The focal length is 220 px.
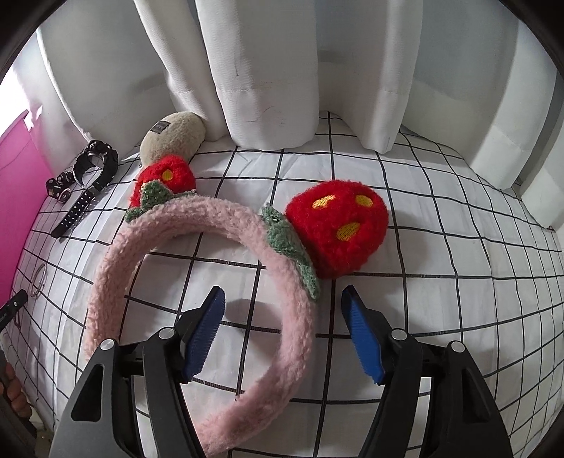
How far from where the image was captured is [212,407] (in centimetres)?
9.0

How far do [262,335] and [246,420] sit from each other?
51mm

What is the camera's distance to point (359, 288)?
123 mm

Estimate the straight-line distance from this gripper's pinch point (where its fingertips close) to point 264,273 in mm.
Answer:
21

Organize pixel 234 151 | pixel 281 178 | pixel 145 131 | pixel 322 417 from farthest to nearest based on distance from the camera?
pixel 145 131 → pixel 234 151 → pixel 281 178 → pixel 322 417

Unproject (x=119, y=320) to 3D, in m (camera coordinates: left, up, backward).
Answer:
(0.118, -0.058, -0.116)

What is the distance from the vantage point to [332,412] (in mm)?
87

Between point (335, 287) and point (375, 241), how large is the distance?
3.6 cm

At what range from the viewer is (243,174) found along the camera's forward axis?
178 millimetres

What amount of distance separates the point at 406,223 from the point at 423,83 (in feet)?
0.545

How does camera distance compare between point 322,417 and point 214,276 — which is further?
point 214,276

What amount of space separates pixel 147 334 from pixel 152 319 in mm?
11

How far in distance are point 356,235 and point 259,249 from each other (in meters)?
0.050

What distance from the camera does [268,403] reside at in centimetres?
7.3

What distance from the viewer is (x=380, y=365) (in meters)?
0.062

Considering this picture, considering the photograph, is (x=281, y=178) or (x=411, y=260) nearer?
(x=411, y=260)

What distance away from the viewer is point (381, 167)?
17.6 centimetres

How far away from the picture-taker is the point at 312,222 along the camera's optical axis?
109 mm

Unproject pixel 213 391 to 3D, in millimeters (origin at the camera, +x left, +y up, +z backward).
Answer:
(39, -85, -95)

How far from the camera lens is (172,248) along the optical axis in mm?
145

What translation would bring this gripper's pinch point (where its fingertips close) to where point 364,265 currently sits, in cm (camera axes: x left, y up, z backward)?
(-5.0, 2.1, -0.1)

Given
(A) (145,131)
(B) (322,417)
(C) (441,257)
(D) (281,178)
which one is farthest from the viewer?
(A) (145,131)

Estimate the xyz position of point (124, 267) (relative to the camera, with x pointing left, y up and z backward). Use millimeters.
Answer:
(111, -19, -121)

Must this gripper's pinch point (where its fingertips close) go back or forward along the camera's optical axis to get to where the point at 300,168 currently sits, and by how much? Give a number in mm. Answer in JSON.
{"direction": "forward", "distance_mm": 50}

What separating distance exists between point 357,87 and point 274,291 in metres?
0.194

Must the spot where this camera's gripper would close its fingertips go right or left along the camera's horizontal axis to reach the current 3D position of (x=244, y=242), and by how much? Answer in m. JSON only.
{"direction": "left", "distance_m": 0.023}

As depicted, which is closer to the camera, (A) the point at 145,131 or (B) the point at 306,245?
(B) the point at 306,245
